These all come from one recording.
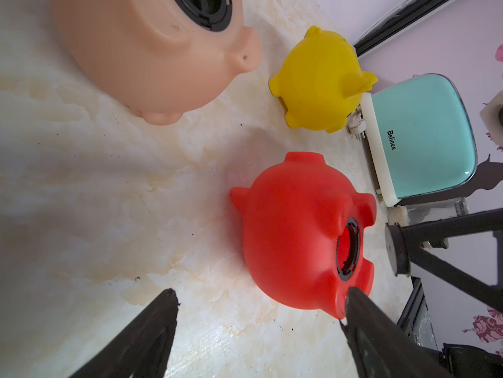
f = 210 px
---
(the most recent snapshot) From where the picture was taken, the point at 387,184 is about 19.1 inches away.
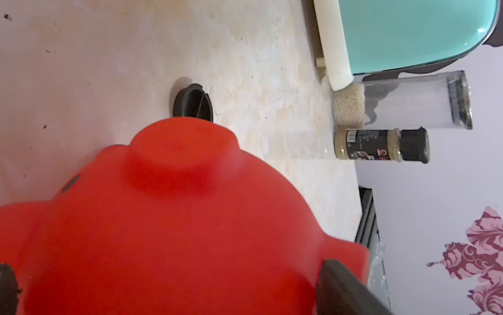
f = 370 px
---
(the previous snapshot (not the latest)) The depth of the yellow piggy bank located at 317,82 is 9.6 inches.
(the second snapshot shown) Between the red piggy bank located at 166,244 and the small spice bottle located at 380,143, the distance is 19.3 inches.
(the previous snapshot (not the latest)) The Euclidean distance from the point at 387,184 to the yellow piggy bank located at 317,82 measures 14.1 inches.
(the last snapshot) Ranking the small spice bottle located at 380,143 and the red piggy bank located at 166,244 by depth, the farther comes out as the small spice bottle.
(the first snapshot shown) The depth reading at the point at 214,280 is 7.2 inches.
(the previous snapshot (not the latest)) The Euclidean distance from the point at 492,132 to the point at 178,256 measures 9.6 inches.
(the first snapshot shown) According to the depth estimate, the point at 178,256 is 6.5 inches from the camera.
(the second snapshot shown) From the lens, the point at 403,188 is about 30.2 inches away.
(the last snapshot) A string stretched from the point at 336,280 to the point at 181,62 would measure 6.6 inches.
